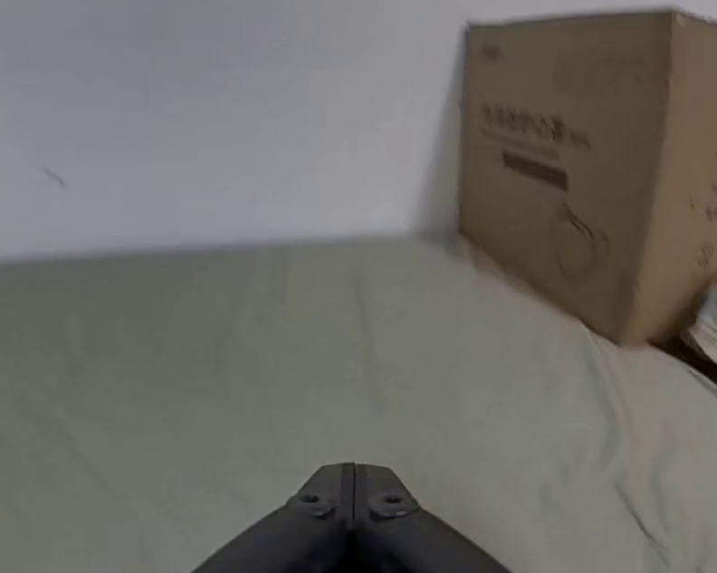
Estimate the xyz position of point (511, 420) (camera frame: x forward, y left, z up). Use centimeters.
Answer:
(56.0, -17.4, -15.5)

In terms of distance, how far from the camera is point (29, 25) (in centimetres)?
80.3

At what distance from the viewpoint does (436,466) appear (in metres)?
0.492

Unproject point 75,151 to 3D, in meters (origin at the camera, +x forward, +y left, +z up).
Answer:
(0.933, 0.587, 0.271)

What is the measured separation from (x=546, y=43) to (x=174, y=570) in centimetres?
93.2

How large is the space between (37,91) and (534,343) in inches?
40.89

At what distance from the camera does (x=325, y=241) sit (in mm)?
1131

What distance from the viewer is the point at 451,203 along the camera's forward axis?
123.0 centimetres

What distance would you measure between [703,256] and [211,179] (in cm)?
94.3

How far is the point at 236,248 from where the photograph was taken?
1062 millimetres

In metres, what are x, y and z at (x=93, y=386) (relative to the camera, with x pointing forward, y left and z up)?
(0.582, 0.330, -0.129)

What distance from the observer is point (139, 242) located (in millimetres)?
1047

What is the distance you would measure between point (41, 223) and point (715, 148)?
126.2 centimetres

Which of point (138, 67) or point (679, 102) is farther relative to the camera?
point (138, 67)

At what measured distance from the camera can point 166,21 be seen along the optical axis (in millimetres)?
885

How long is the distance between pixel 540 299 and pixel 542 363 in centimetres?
22.7

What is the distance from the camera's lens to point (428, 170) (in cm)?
117.7

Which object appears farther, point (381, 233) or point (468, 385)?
point (381, 233)

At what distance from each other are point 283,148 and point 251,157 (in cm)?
7.3

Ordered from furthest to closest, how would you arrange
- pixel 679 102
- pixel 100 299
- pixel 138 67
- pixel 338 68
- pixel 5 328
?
pixel 338 68 > pixel 138 67 > pixel 100 299 > pixel 5 328 > pixel 679 102

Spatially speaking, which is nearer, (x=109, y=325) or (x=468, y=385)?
(x=468, y=385)

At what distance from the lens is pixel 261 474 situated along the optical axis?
0.472 metres

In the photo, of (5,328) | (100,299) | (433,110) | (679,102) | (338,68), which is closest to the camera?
(679,102)
